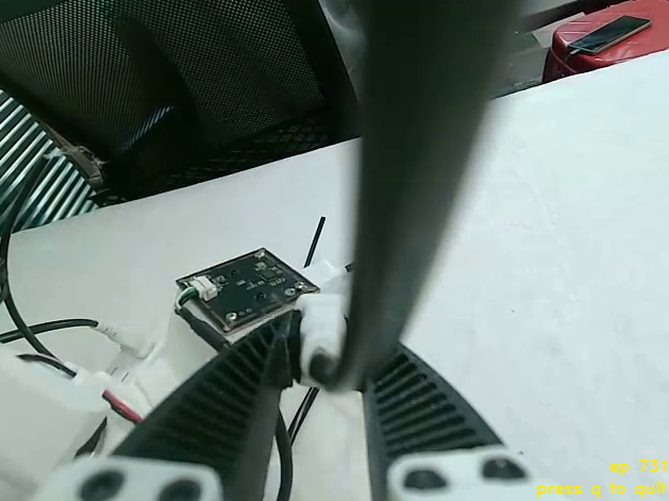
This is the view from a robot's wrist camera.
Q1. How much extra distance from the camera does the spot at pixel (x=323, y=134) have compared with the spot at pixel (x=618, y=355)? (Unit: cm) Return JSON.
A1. {"estimate_cm": 43.2}

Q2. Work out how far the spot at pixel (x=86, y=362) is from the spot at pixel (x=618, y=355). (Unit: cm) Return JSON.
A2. {"estimate_cm": 31.8}

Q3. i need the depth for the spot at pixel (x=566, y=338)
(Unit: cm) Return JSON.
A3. {"estimate_cm": 24.1}

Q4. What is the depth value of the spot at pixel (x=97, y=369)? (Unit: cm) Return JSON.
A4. {"estimate_cm": 31.7}

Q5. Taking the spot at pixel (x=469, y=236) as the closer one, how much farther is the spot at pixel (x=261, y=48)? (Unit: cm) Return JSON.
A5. {"estimate_cm": 28.4}

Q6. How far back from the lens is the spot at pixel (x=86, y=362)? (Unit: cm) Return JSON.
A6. {"estimate_cm": 32.5}

